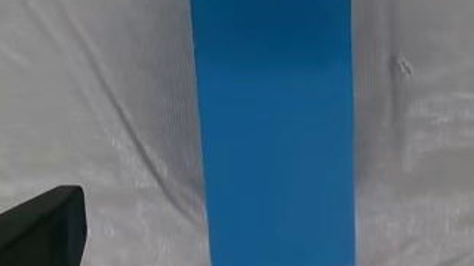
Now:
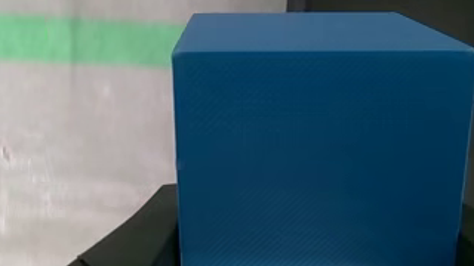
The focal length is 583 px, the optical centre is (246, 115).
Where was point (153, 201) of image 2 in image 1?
on the gripper
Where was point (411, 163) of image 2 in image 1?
moved
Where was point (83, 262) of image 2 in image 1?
on the gripper
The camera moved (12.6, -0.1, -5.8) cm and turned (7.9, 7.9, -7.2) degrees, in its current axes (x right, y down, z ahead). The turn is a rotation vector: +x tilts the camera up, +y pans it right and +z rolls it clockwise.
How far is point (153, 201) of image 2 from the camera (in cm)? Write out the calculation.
In image 1: it moves with the camera, so can't triangulate
Depth ≈ 9.5 cm
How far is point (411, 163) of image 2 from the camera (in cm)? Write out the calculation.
In image 1: it moved, so can't triangulate
Depth ≈ 7.9 cm
